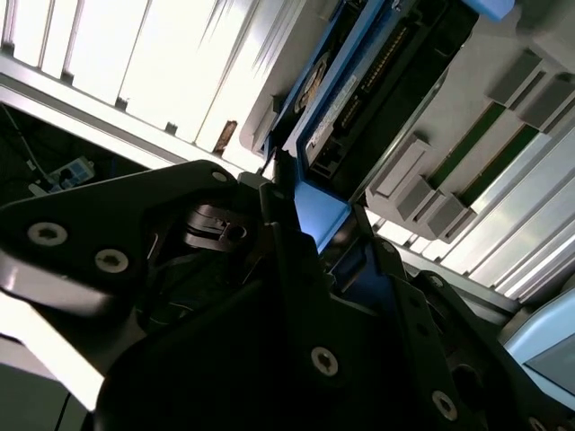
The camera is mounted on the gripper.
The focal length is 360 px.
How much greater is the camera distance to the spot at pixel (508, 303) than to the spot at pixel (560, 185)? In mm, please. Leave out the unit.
79

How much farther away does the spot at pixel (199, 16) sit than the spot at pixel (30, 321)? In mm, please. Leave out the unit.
175

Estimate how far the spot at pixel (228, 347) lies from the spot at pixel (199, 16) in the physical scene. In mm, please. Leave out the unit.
238

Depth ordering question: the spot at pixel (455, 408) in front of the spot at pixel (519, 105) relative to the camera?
Yes

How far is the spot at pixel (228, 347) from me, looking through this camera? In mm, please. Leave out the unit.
66

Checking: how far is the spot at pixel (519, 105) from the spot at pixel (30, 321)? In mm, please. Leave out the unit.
316

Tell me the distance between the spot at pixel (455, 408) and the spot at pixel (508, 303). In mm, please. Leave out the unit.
395

